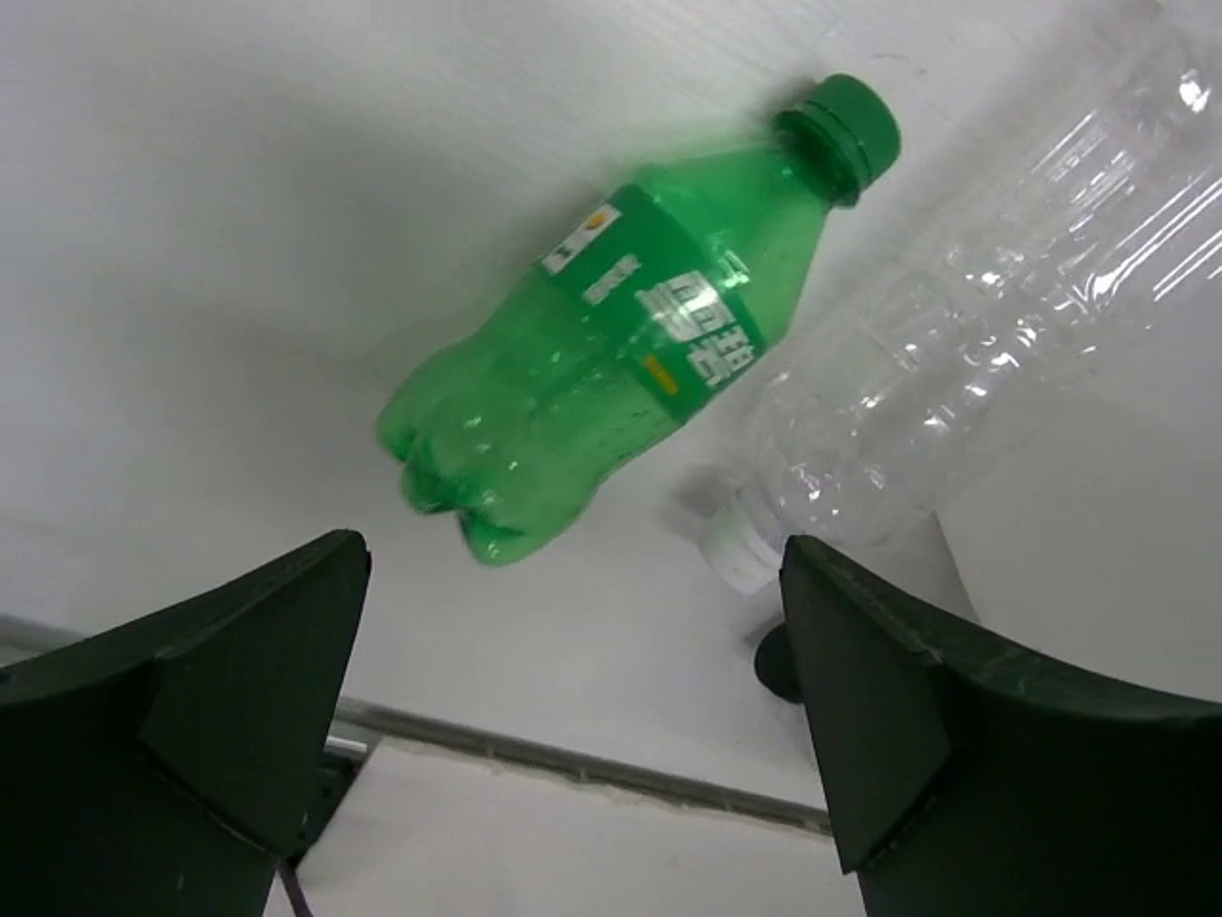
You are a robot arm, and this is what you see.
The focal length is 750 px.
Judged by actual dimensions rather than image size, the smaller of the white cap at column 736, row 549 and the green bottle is the white cap.
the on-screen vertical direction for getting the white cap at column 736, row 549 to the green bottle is up
